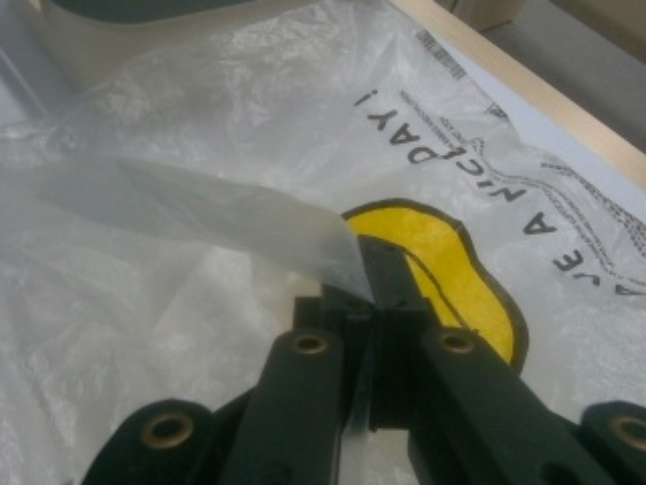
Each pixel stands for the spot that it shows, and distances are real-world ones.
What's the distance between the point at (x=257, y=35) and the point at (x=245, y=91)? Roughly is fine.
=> The Euclidean distance from the point at (x=257, y=35) to the point at (x=245, y=91) measures 33 mm.
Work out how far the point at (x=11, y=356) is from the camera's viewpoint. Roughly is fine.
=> Seen from the camera, the point at (x=11, y=356) lies at a depth of 188 mm.
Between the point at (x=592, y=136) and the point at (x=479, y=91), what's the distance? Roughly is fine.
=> distance from the point at (x=592, y=136) to the point at (x=479, y=91) is roughly 253 mm
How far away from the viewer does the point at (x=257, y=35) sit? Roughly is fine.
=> The range from the camera to the point at (x=257, y=35) is 246 mm.
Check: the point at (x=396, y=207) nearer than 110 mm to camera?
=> Nope
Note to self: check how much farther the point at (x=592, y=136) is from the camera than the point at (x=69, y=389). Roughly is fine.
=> Compared with the point at (x=69, y=389), the point at (x=592, y=136) is farther from the lens by 251 mm.
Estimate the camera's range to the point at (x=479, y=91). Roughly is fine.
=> The camera sees the point at (x=479, y=91) at a depth of 255 mm.
